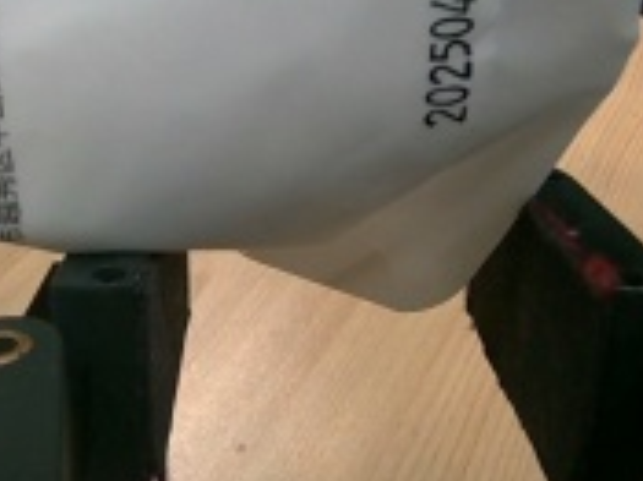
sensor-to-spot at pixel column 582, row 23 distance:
69 millimeters
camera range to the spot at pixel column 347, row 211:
79 millimeters
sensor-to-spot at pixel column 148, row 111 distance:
66 millimeters
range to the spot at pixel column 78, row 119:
66 millimeters
